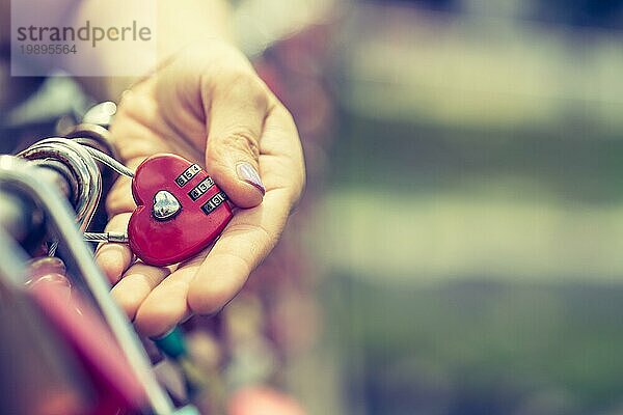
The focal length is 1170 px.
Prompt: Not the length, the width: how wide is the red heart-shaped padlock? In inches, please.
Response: Roughly 1.6 in

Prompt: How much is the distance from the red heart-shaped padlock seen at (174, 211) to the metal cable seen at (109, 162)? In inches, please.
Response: Roughly 1.3 in

